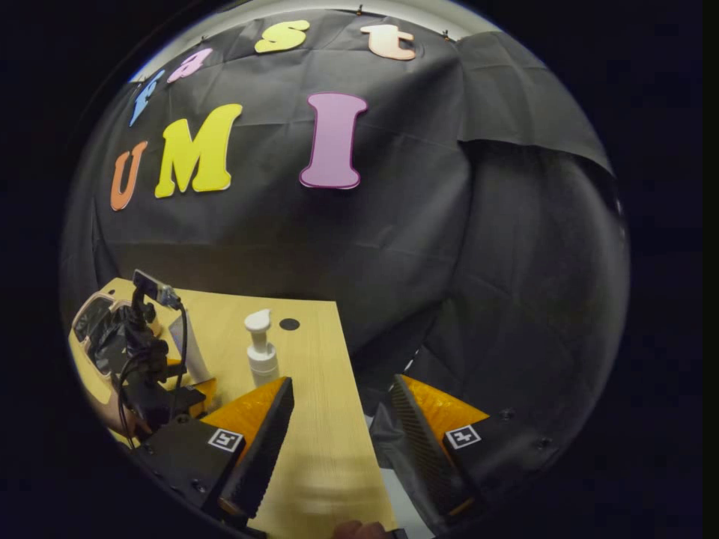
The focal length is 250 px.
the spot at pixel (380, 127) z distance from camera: 62 cm
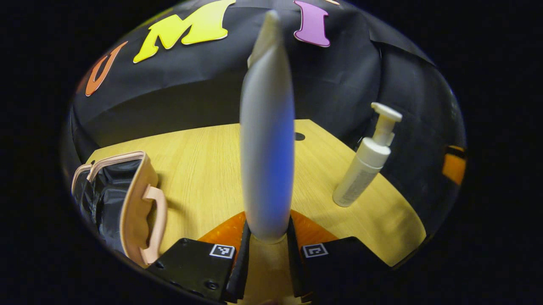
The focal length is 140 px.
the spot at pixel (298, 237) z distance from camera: 8 cm
